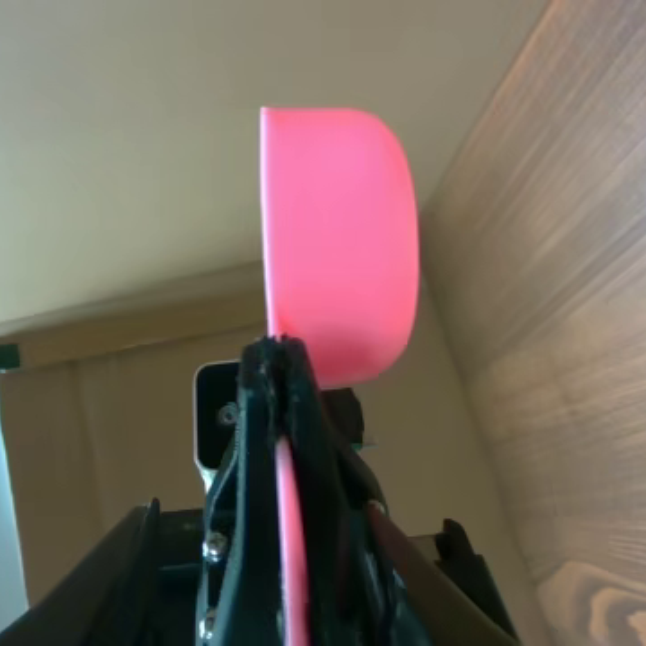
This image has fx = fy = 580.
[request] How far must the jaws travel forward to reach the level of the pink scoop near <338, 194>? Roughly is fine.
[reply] Roughly 2 inches.
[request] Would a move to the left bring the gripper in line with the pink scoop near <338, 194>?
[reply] No
